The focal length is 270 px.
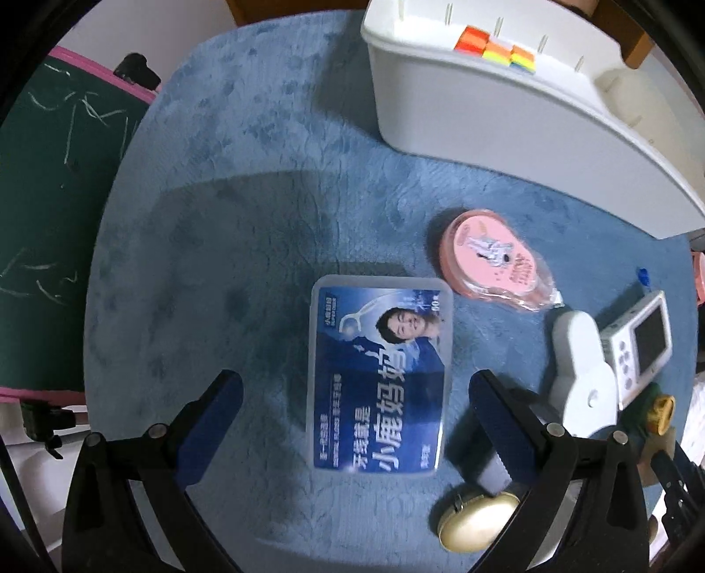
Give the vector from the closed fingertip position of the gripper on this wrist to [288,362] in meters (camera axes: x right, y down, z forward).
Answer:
(-0.033, 0.000, 0.003)

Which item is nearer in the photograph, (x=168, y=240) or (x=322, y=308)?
(x=322, y=308)

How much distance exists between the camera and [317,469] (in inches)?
3.76

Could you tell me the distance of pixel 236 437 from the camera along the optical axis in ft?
0.42

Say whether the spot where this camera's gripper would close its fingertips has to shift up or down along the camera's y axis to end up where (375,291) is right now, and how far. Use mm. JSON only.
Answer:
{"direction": "up", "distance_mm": 36}

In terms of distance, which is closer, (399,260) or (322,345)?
(322,345)

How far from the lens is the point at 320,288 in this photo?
0.350ft

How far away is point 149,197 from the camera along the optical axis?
0.16 metres

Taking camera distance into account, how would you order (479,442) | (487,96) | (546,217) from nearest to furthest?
(487,96) < (479,442) < (546,217)

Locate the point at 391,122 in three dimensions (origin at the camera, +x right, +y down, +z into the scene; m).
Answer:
(0.020, -0.091, 0.121)

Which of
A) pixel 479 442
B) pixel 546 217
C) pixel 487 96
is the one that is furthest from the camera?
pixel 546 217

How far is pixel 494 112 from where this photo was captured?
9.0 cm

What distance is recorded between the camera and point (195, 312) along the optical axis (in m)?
0.14

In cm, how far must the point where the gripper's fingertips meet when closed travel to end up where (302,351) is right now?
2.7

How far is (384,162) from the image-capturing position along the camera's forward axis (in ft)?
0.48

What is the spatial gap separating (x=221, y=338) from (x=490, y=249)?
149mm

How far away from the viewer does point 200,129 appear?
162 millimetres

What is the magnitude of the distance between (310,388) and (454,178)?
0.448 ft

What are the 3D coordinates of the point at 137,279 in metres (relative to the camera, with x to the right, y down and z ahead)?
(-0.153, -0.011, 0.148)

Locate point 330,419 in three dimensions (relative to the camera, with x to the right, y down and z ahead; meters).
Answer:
(-0.009, 0.048, 0.097)

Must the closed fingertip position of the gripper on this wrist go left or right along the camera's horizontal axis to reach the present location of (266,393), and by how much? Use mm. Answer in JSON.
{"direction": "left", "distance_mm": 46}

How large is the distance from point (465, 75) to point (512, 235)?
0.08 m

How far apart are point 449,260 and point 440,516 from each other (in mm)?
147

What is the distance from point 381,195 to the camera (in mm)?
143

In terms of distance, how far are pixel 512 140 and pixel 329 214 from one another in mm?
108

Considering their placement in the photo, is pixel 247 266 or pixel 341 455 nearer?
pixel 341 455

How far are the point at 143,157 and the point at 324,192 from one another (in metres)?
0.18
